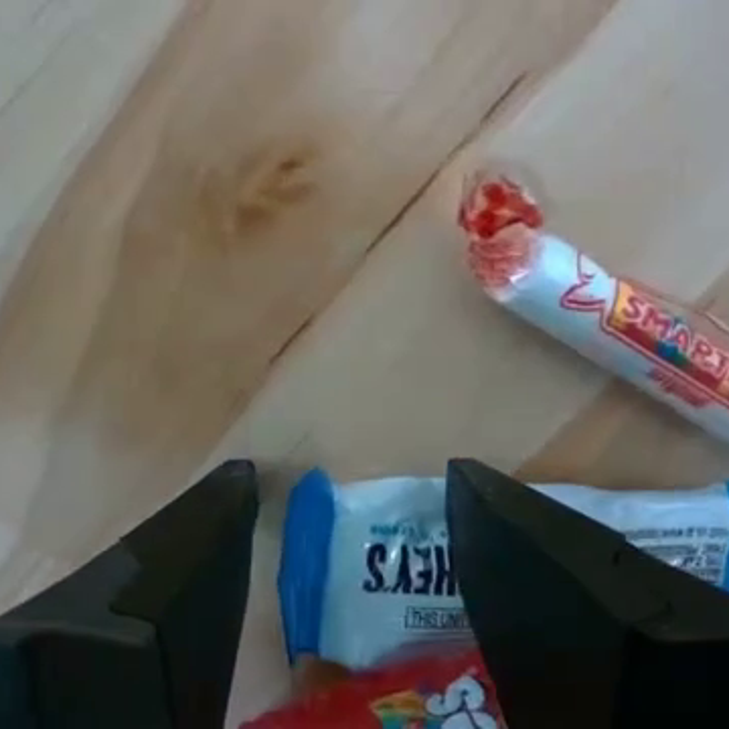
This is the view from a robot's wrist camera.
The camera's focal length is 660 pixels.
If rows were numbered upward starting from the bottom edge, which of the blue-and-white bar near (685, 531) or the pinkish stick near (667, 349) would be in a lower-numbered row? the blue-and-white bar
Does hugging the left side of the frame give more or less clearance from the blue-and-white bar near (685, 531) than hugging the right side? more
